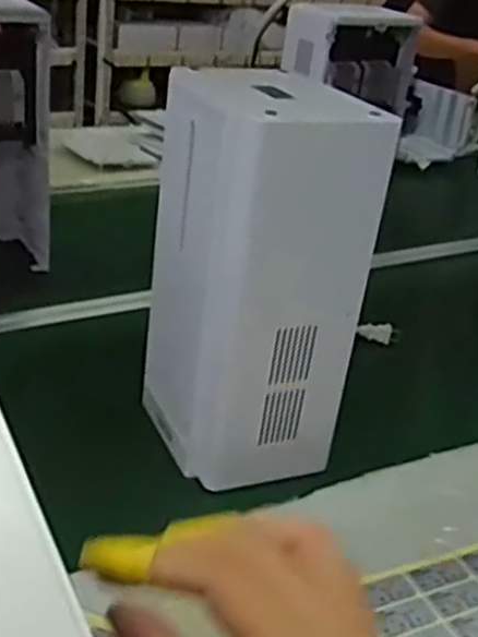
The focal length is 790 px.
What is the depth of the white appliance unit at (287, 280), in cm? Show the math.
Edge pixels: (274, 68), (225, 491)
Physical span ≈ 39.7 cm
Apparent span = √((274 - 225)² + (491 - 68)²) = 426 px
Distance from the camera = focal length · physical span / apparent span = 790 · 39.7 / 426 = 73.6 cm
